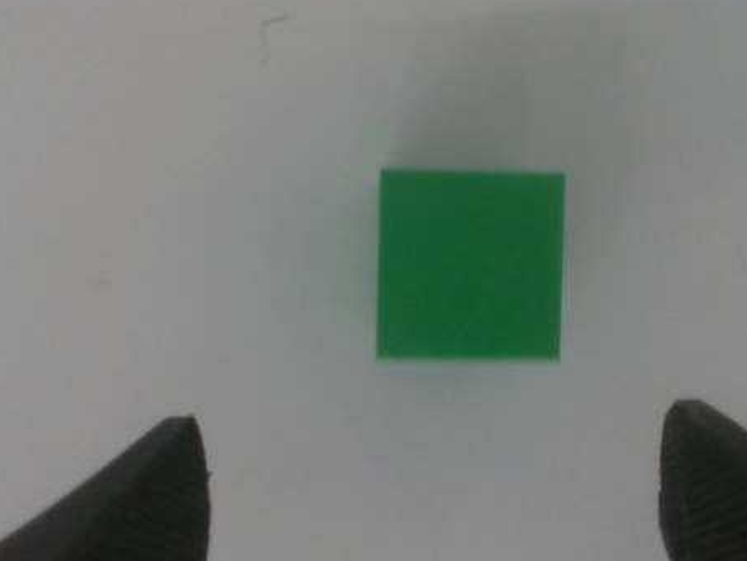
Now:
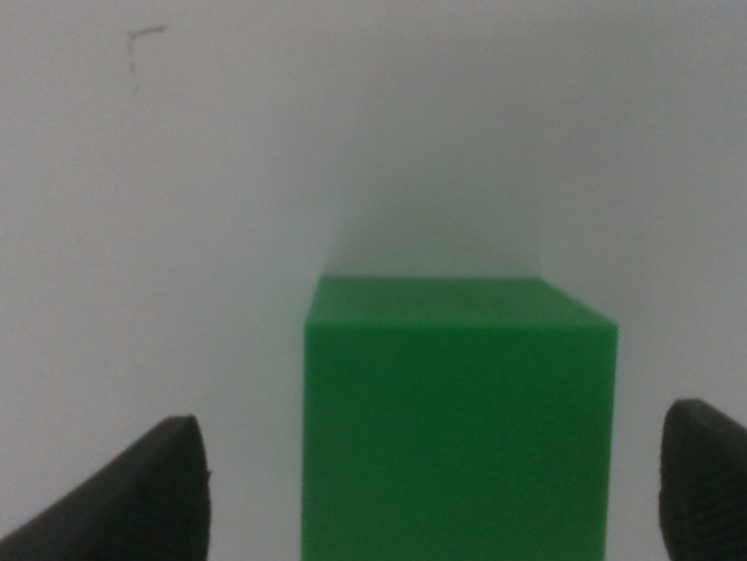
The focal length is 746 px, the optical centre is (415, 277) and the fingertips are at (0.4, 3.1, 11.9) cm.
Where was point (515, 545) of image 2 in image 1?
[497, 326]
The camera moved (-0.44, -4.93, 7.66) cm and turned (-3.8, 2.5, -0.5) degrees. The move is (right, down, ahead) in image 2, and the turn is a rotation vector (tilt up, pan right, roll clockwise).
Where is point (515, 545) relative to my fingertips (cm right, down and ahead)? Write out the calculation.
In image 1: (497, 326)
Lens distortion: small
Corrected for the turn = (497, 326) rotated by (3.8, -2.5, 0.5) degrees = (464, 277)
Shift in y = 277 − 545 = -268 px
Pixels from centre = 277 − 277 = 0 px
Depth = (focal length × move down − pixels from centre × move ahead) / shift = (746 × (-4.93) − 0 × 7.66) / (-268) = (-3677.78 − 0) / (-268) = -3677.78 / (-268) = 13.7 cm
Right of the camera = (x − centre x) × depth / focal length = (515 − 415) × 13.7 / 746 = 1.8 cm
Down from the camera = (y − centre y) × depth / focal length = (545 − 277) × 13.7 / 746 = 4.9 cm
From the fingertips = (right, down, depth) − fingertips = (1.8, 4.9, 13.7) − (0.4, 3.1, 11.9) = (1.4, 1.8, 1.8) cm
Is that point where the fingertips would close? no
